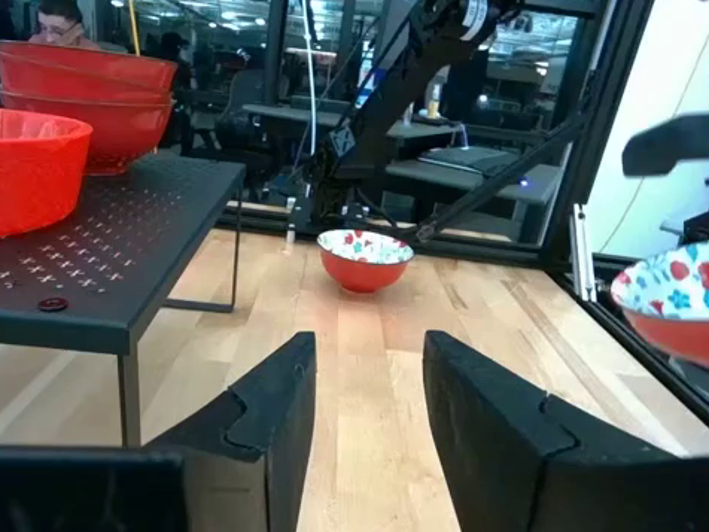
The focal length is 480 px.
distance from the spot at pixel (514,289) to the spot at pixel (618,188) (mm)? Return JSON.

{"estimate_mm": 685}

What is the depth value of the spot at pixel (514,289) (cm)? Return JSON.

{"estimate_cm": 69.4}

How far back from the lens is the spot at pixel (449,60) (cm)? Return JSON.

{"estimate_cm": 58.3}

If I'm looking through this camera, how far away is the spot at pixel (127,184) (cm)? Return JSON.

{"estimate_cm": 33.2}

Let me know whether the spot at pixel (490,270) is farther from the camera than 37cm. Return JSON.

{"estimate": true}

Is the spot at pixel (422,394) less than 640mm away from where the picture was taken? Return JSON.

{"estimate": true}

